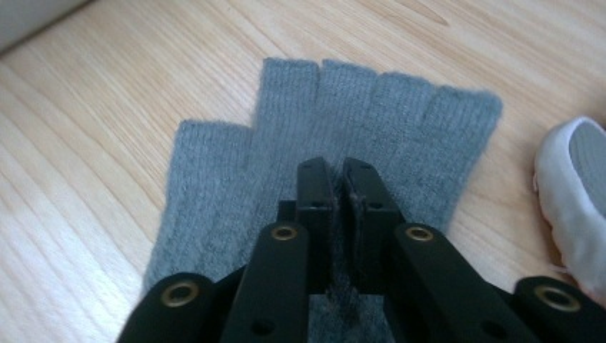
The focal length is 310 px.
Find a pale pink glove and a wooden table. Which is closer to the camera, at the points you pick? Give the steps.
Pale pink glove: pixel (579, 192), depth ≈ 9.8 cm
Wooden table: pixel (86, 165), depth ≈ 12.1 cm
Comparison: 9.8 < 12.1
Closer: pale pink glove
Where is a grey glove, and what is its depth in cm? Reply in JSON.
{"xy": [372, 115], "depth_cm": 10.7}
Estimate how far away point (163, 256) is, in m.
0.097
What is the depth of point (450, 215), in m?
0.104
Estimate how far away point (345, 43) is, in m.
0.148
